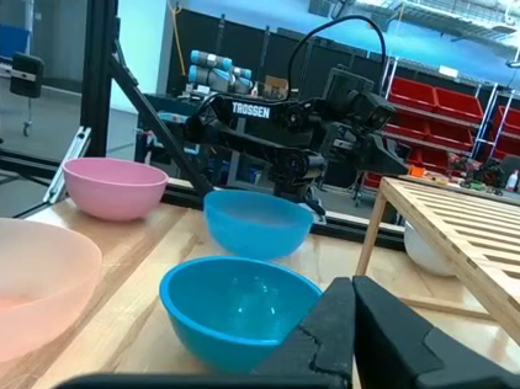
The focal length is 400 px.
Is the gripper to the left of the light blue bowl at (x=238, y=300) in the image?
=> no
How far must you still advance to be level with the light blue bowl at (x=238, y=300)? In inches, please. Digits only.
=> 10.6
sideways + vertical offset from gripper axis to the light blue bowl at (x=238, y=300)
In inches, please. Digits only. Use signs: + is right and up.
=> (-3.4, -6.7)
